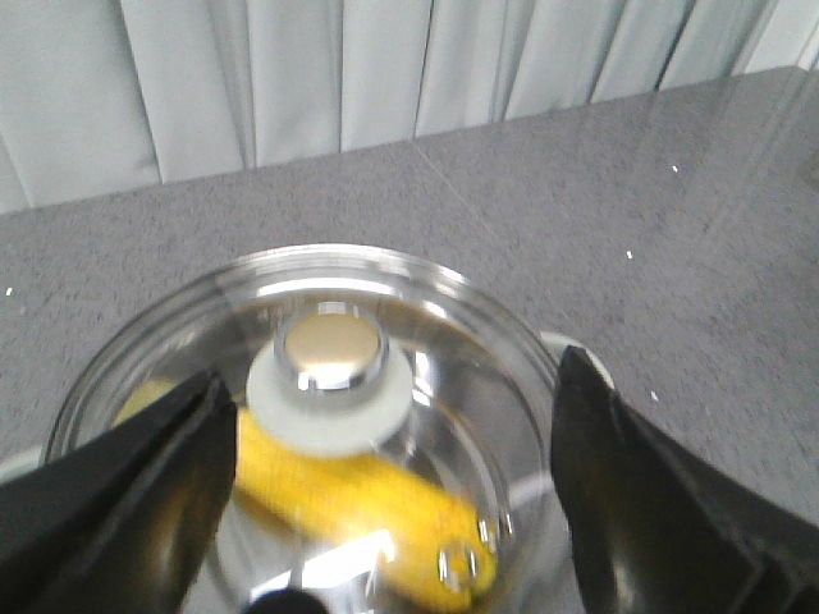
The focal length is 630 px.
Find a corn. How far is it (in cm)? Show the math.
Position in the image: (339, 502)
Edges: (342, 543), (385, 460)
Apparent size = sqrt((385 - 342)^2 + (543 - 460)^2) = 93 px
Physical size ≈ 4.4 cm
Distance from the camera = focal length * physical size / apparent size = 630 * 4.4 / 93 = 29.8 cm
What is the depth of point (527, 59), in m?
0.73
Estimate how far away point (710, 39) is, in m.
0.86
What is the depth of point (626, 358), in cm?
50.6
